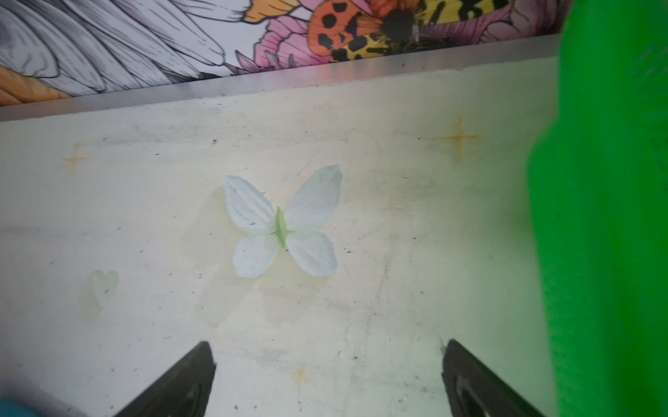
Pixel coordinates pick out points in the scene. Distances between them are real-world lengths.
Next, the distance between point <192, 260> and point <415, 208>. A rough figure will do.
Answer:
8 inches
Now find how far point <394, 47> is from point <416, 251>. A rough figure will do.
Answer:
6 inches
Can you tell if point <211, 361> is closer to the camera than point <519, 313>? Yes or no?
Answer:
yes
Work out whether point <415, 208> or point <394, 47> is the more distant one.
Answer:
point <394, 47>
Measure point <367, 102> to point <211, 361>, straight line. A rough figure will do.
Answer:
7 inches
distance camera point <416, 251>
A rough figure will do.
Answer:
7 inches
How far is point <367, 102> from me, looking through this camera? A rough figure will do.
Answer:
7 inches
